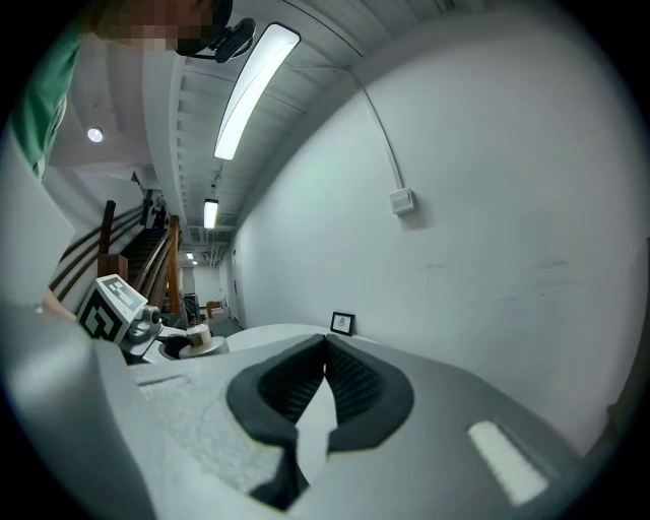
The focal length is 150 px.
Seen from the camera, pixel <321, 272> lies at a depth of 38.0 inches.
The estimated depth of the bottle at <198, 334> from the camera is 5.8 inches.
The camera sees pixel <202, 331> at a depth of 5.9 inches.
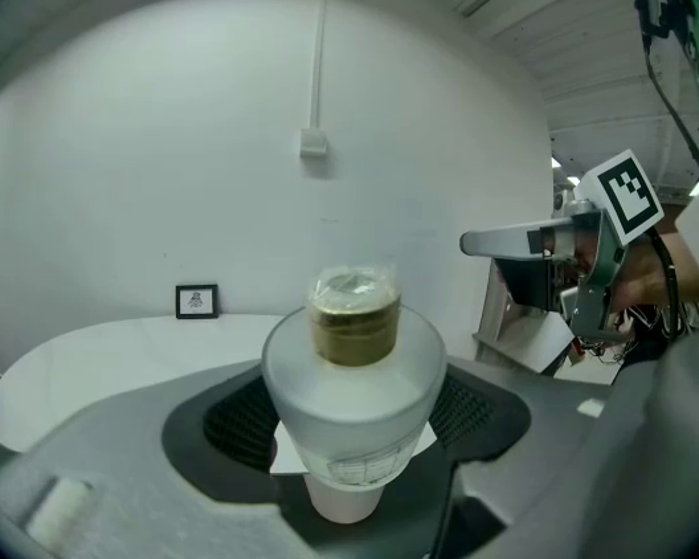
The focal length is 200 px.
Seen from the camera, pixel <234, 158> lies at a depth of 21.1 inches.
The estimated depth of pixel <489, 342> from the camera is 40.3 inches.
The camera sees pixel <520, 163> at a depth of 38.9 inches.
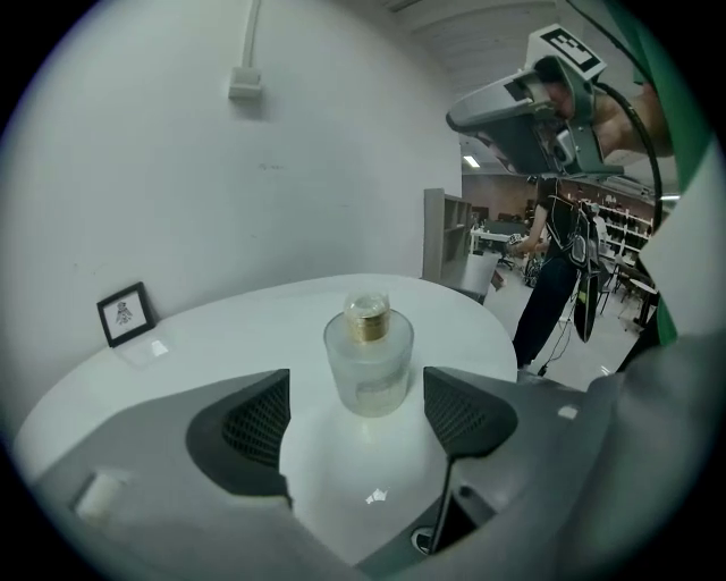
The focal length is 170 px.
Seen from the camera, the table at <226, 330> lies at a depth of 10.3 inches.
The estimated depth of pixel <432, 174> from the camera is 42.2 inches.
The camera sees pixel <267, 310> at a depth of 12.5 inches.
